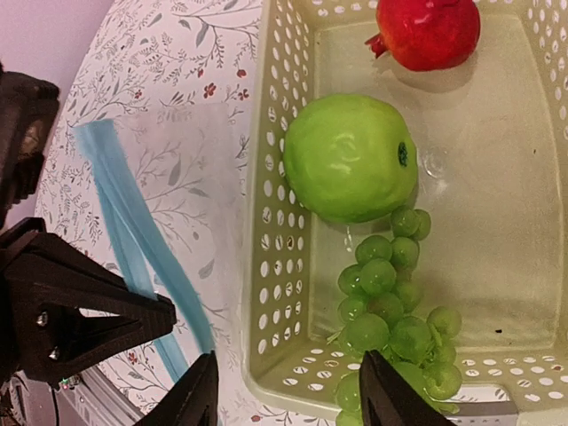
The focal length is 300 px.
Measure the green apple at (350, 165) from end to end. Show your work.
Actual size ~ 7.2 cm
Opposite edges: (350, 94), (350, 223)
Size in pixels = 223 - 94 = 129 px
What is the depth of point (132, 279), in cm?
12.3
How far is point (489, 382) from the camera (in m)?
0.124
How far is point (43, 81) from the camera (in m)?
0.090
